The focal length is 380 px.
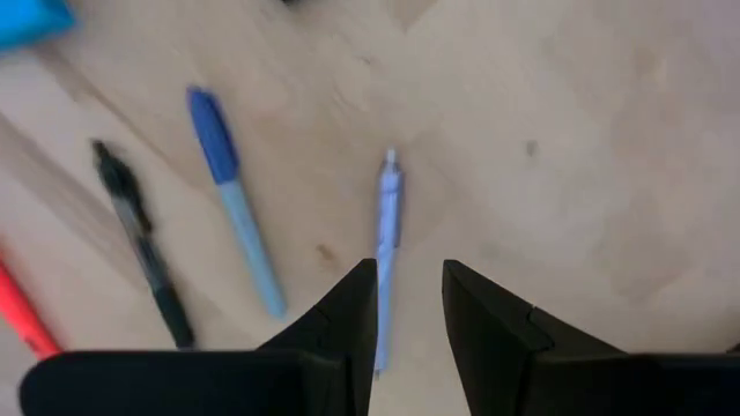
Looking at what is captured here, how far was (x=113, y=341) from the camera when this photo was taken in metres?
0.24

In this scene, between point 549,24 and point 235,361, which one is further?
point 549,24

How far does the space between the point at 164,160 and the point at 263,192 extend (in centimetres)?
5.6

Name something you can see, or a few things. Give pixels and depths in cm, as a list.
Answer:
- dark blue cap (214, 136): 19.8 cm
- light blue pen (385, 249): 22.0 cm
- slim black pen (145, 242): 21.8 cm

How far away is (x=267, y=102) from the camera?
0.20 m

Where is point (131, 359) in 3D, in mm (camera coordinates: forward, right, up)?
(35, -23, -14)

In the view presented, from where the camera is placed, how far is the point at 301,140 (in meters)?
0.20

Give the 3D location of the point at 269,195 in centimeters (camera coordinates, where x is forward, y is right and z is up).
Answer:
(21.3, -5.8, 0.8)

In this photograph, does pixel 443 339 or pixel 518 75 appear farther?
pixel 443 339

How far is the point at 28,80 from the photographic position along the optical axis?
19.5 centimetres

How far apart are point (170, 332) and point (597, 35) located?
0.30 m

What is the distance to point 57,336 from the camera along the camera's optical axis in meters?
0.23

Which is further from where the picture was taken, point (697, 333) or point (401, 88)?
point (697, 333)

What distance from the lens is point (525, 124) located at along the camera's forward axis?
0.20 metres

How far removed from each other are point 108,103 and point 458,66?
18.7 centimetres

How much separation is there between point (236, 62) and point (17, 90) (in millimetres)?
117

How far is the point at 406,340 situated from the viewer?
0.24 m

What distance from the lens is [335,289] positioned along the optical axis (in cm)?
8.3
